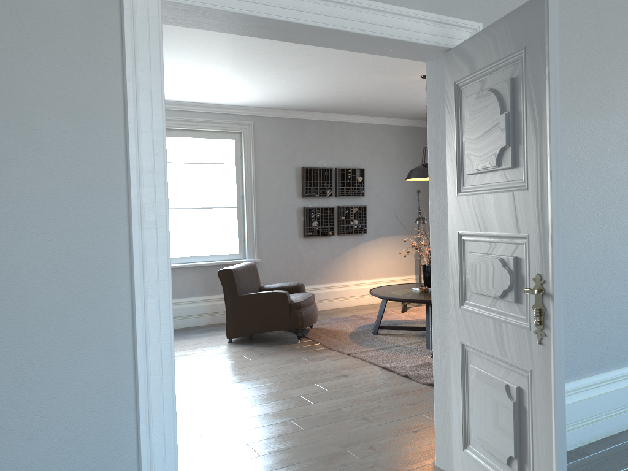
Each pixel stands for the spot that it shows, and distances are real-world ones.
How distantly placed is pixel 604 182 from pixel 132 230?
2.65 m

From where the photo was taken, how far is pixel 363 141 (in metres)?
7.94

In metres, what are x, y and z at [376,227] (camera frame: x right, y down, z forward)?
(0.93, -0.07, 8.06)

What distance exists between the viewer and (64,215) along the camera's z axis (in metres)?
1.75

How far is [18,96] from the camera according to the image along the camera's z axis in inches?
66.4

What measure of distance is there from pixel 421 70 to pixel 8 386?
4775mm

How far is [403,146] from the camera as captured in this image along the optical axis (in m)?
8.29

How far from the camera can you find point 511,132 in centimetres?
210

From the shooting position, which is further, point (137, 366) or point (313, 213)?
point (313, 213)

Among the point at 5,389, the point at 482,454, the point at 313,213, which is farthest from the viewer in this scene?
the point at 313,213

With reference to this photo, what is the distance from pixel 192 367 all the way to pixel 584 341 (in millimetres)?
3204

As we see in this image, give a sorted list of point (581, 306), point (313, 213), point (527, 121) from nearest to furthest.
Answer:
1. point (527, 121)
2. point (581, 306)
3. point (313, 213)

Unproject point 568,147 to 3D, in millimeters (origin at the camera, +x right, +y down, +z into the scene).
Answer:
(1389, -462, 2971)

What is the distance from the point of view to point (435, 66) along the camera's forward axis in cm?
269

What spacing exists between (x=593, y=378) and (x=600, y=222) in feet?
2.92

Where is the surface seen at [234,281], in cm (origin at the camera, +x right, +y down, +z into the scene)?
(-83, 51, 568)

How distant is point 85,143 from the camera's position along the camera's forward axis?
1.78 m

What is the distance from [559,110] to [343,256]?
5.97 meters

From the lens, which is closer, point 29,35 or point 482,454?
point 29,35

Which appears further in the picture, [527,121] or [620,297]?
[620,297]

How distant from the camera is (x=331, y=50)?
4.71 meters

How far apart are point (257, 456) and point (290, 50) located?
10.7 feet

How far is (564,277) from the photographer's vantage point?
297 cm
